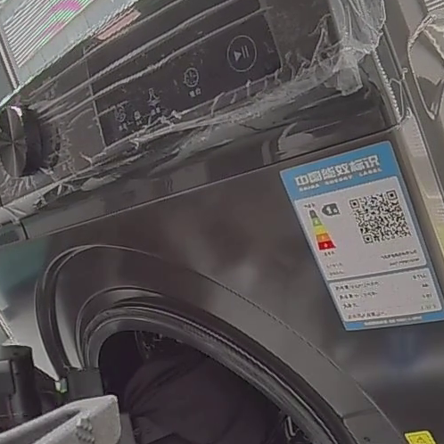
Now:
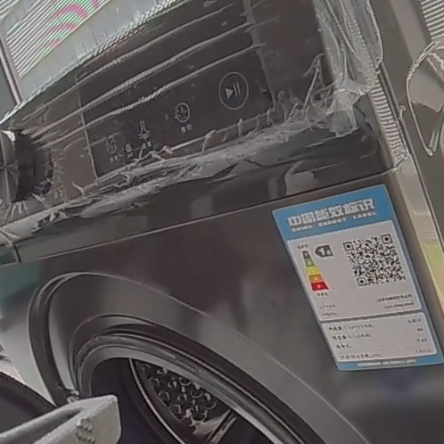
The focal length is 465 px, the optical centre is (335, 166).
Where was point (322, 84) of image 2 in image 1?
[328, 43]
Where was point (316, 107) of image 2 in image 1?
[322, 65]
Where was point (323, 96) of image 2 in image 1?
[329, 55]
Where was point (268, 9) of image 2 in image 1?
out of view
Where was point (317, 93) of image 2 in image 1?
[324, 51]
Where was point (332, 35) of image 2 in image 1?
out of view
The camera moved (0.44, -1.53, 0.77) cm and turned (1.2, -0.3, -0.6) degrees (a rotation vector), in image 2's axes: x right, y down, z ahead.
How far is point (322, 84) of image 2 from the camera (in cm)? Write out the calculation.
Match in image 1: (328, 43)
Lens distortion: small
Corrected for the turn = (328, 43) rotated by (-1.2, 0.3, 0.6) degrees = (332, 53)
Shift in y = 53 − 84 = -31 px
Pixels from centre = 53 − 166 = -113 px
Depth = (focal length × move down − pixels from centre × move ahead) / shift = (465 × (-1.53) − (-113) × 0.77) / (-31) = (-711.45 − (-87.01)) / (-31) = -624.44 / (-31) = 20.1 cm
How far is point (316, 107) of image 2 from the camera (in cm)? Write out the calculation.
Match in image 1: (322, 65)
Lens distortion: small
Corrected for the turn = (322, 65) rotated by (-1.2, 0.3, 0.6) degrees = (325, 75)
Shift in y = 75 − 107 = -32 px
Pixels from centre = 75 − 166 = -91 px
Depth = (focal length × move down − pixels from centre × move ahead) / shift = (465 × (-1.53) − (-91) × 0.77) / (-32) = (-711.45 − (-70.07)) / (-32) = -641.38 / (-32) = 20.0 cm
